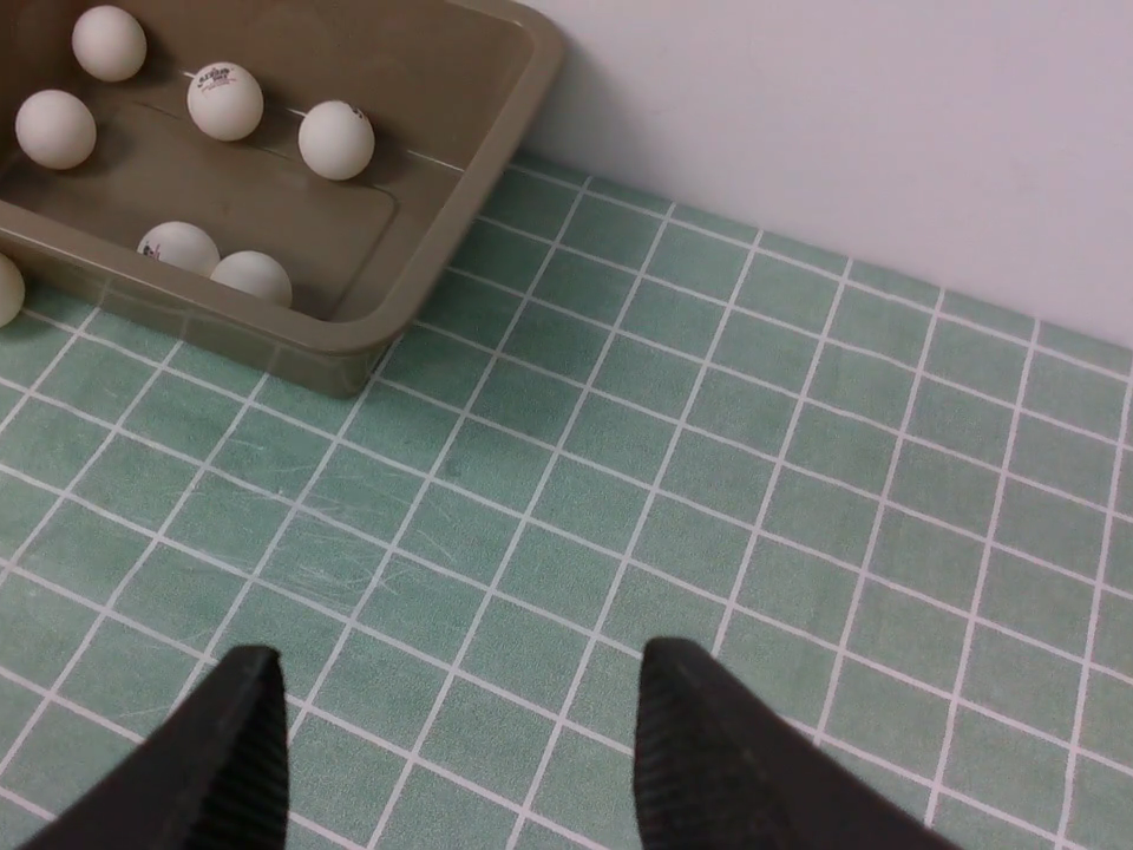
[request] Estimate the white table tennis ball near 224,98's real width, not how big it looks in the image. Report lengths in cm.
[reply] 4.1 cm
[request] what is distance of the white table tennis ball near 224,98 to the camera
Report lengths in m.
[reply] 0.585 m
